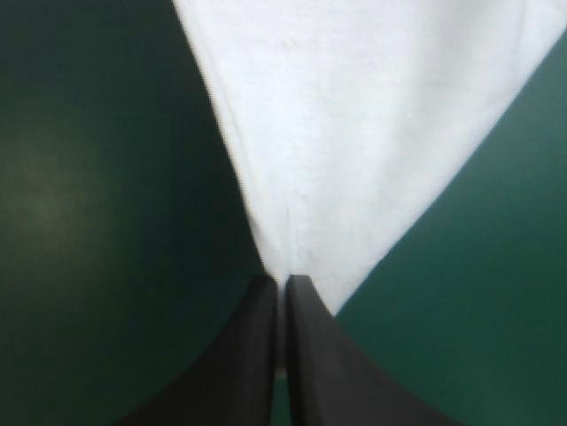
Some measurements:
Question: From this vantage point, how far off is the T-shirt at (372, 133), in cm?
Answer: Depth: 14.8 cm.

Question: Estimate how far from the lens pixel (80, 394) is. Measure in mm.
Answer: 158 mm or so.

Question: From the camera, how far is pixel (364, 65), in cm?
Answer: 14.4 cm or so.

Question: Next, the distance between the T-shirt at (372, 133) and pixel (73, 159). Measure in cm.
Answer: I'd say 9.9 cm.

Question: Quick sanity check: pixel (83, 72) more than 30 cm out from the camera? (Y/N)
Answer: N.

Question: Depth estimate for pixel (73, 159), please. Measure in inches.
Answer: It's about 5.7 in away.

